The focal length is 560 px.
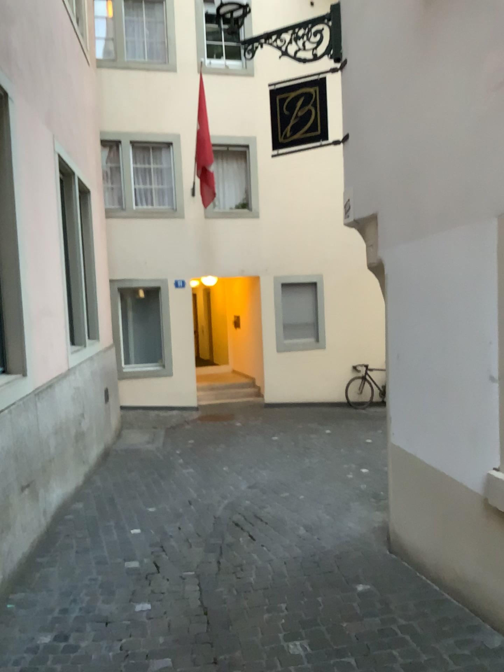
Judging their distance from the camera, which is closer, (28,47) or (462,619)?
(462,619)

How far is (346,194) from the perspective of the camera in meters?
4.30

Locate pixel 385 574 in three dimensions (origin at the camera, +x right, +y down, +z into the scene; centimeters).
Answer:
(79, 145, 331)

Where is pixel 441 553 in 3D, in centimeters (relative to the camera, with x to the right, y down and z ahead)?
(104, 124, 308)

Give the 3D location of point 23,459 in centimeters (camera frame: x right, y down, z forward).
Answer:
(-156, 89, 384)

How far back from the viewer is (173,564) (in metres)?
3.68

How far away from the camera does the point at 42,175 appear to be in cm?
490

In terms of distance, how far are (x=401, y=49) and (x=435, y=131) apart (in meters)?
0.71

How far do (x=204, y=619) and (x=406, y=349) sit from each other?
6.21ft

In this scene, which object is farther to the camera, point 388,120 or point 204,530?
point 204,530

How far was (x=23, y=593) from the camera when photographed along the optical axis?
3.29 meters

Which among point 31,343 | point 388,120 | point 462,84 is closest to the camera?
point 462,84

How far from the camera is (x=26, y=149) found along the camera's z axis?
13.9 feet

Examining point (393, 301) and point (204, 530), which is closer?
point (393, 301)

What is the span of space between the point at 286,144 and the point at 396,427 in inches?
98.1

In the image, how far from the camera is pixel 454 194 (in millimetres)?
2820

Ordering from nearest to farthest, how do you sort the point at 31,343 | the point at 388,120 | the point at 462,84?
the point at 462,84, the point at 388,120, the point at 31,343

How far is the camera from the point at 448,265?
2.89 metres

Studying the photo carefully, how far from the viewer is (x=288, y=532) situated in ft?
13.7

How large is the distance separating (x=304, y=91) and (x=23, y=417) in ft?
10.8

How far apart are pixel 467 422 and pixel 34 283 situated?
10.9 feet

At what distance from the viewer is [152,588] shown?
334 cm

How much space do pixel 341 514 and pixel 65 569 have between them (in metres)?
2.13
